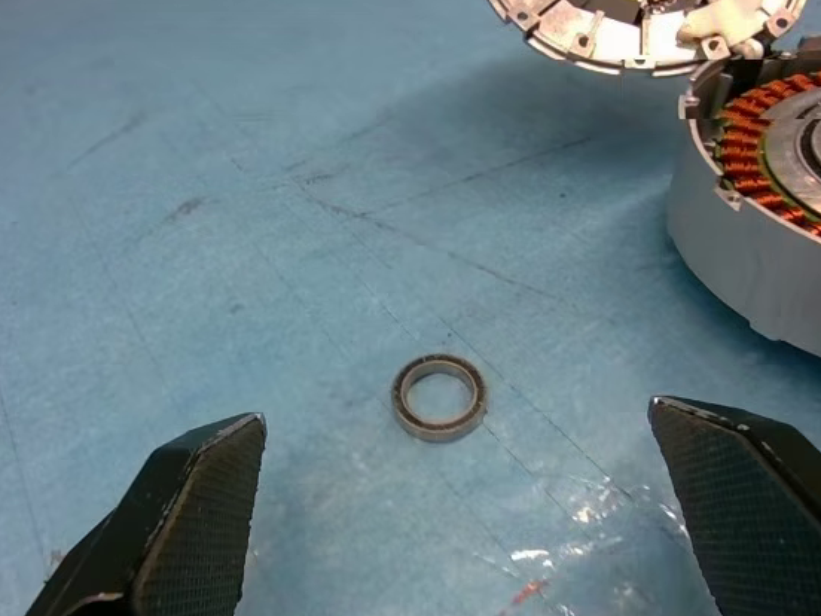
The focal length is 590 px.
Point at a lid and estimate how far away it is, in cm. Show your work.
Position in the image: (659, 29)
Edge pixels: (522, 29), (789, 29)
Apparent size = 789 - 522 = 267 px
Actual size ≈ 6.4 cm
Distance = focal length · actual size / apparent size = 590 · 6.4 / 267 = 14.1 cm
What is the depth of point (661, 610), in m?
0.098
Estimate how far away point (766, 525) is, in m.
0.072
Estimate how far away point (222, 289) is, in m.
0.155
